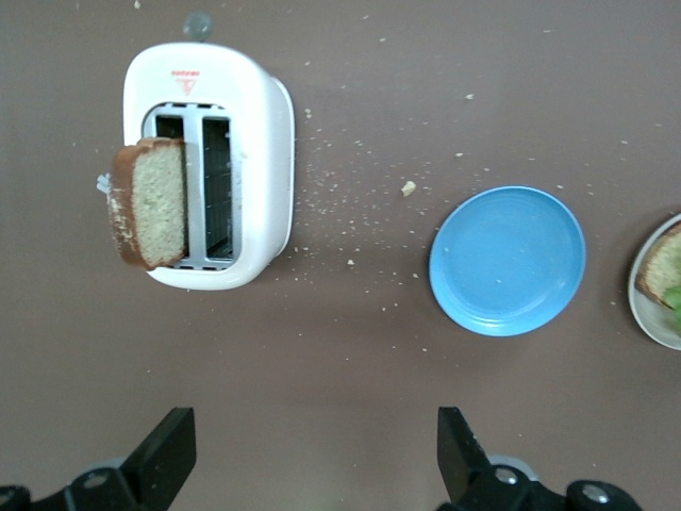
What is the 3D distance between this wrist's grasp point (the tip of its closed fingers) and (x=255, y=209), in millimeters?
247

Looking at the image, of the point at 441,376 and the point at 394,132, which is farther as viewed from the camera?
the point at 441,376

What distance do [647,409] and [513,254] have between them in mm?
318

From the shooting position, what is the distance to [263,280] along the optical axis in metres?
0.558

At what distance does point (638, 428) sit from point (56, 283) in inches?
33.79

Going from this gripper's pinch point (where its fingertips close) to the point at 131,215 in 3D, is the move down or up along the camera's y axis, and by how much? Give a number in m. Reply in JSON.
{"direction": "up", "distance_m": 0.095}

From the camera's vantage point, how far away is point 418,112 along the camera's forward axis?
19.77 inches

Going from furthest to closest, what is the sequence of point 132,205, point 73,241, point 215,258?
1. point 73,241
2. point 215,258
3. point 132,205

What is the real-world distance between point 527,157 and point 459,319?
22.4 centimetres

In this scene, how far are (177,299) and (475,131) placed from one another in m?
0.450

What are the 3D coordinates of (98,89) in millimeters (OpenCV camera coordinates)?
(-302, -209, 502)

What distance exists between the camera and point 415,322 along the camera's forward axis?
22.35 inches

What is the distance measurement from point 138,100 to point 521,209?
1.438ft

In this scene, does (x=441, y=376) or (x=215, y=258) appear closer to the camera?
(x=215, y=258)

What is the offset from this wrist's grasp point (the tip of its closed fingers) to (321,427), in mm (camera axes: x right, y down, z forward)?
(-23, 186, 446)

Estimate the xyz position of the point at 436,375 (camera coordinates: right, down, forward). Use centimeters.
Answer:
(13.2, 16.4, 58.6)

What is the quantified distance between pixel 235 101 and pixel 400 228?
266 millimetres

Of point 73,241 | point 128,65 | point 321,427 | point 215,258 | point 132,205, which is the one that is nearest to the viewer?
point 132,205

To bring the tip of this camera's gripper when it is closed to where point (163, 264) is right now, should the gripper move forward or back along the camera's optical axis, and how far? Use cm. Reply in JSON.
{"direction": "forward", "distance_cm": 19.0}

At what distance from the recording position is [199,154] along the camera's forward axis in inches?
14.41

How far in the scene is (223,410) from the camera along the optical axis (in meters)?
0.608

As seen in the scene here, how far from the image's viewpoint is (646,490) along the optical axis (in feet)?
2.049

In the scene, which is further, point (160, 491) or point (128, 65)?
point (128, 65)

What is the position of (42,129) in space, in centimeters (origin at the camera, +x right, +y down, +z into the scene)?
(-38.1, -16.5, 51.4)

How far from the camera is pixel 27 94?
1.655ft

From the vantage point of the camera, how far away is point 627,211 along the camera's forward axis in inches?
20.70

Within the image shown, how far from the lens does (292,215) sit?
20.45 inches
